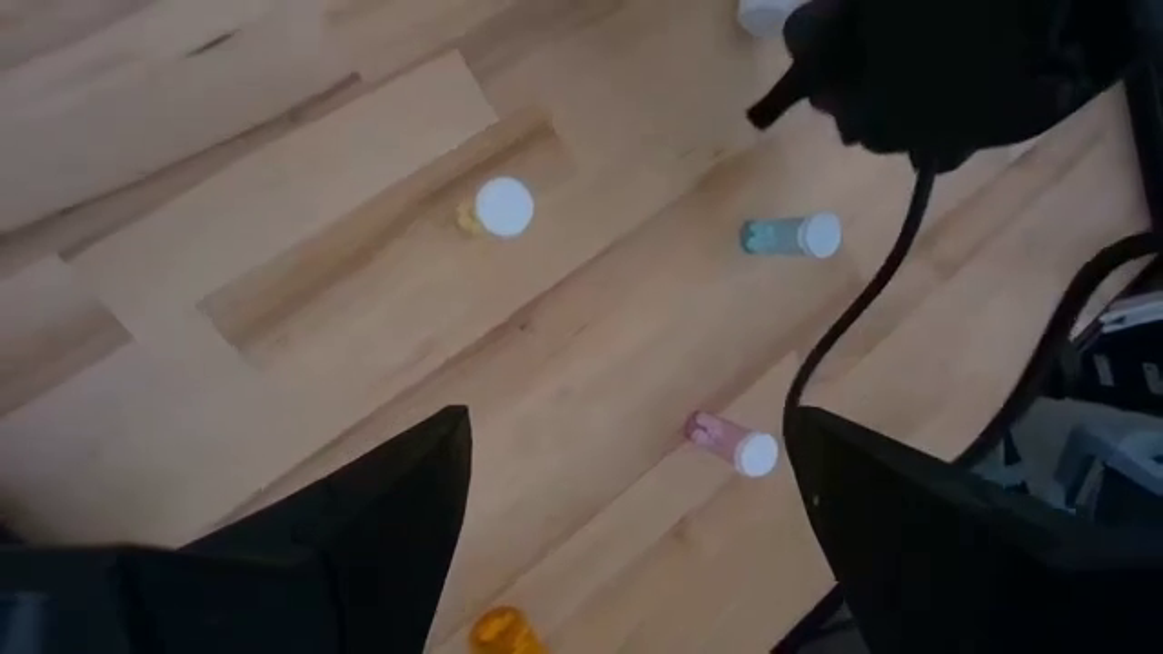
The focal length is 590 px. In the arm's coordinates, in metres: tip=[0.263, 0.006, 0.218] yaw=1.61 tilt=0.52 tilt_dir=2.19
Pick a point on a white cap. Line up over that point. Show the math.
White cap: at (502, 208)
Spot straight below the gripper: (422, 339)
Error right in the image ≈ 0.024 m
Error up in the image ≈ 0.063 m
Image right, in the arm's axes = (cos(yaw), sin(yaw)) = (cos(1.61), sin(1.61)) = (-0.039, 0.999)
Image up, in the arm's axes = (-sin(yaw), cos(yaw)) = (-0.999, -0.039)
Move = error right × image right + error up × image up = 0.024 × (-0.039, 0.999) + 0.063 × (-0.999, -0.039) = (-0.064, 0.022) m
New position = tip + move = (0.263, 0.006) + (-0.064, 0.022) = (0.199, 0.028) m
Length of the move = √((-0.064)² + 0.022²) = 0.068 m
Lined up before the move (within 0.02 m)? 0.068 ≥ 0.02, so no
